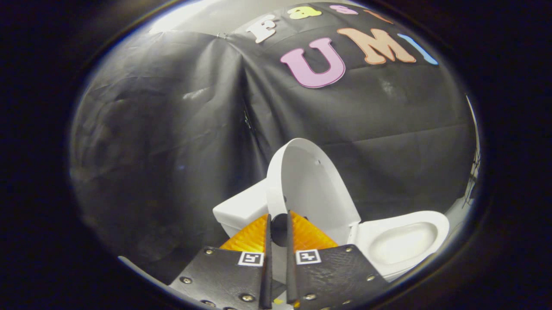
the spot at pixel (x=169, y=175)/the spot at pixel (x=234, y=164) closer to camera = spot at pixel (x=169, y=175)
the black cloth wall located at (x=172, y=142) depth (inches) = 16.9
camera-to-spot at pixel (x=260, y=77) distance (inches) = 27.7
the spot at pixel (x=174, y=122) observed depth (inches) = 17.2
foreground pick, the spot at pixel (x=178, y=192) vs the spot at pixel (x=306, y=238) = spot at pixel (x=306, y=238)
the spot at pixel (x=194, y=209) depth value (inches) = 17.0
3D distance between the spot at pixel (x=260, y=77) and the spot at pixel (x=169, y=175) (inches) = 29.9
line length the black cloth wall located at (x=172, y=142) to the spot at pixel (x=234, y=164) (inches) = 11.3
